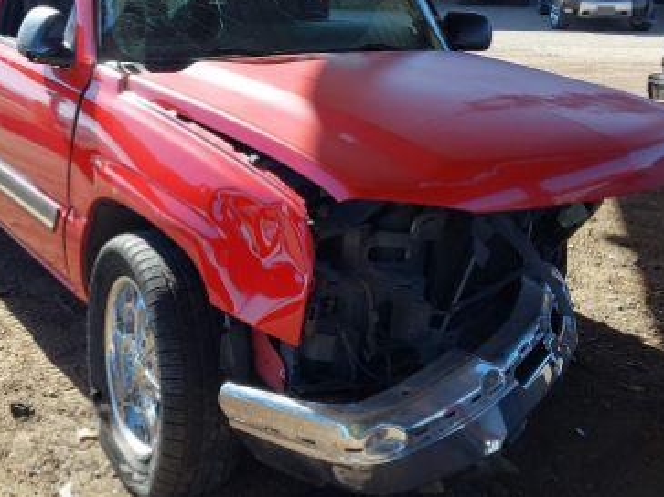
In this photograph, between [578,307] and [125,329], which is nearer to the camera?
[125,329]

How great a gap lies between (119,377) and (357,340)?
37.4 inches

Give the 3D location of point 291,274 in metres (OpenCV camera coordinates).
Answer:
(-0.10, 0.07, 2.33)

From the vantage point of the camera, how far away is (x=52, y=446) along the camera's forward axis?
3.35 meters

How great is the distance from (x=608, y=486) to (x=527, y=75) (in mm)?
1453

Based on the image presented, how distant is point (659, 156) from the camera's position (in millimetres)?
2662

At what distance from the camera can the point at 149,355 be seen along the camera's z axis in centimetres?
290

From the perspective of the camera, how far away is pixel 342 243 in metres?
2.65

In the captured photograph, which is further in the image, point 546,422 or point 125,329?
point 546,422

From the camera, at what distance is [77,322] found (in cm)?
436

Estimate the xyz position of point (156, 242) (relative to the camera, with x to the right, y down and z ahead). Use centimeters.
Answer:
(-55, -2, 283)

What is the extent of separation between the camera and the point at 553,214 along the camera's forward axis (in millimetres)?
3392

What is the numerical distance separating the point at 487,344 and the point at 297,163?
84 cm

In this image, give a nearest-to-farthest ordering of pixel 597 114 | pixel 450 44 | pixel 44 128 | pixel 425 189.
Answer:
pixel 425 189, pixel 597 114, pixel 44 128, pixel 450 44

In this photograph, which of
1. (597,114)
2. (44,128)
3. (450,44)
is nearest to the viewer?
(597,114)

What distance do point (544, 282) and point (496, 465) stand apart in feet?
2.25

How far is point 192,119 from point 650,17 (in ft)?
59.6

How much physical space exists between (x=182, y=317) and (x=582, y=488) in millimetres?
1546

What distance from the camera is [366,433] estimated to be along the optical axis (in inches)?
91.3

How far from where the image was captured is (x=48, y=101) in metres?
3.39

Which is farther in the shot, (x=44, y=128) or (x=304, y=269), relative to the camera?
(x=44, y=128)

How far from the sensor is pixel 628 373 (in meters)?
4.09

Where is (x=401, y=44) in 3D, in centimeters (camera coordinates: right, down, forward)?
(29, -87, 388)
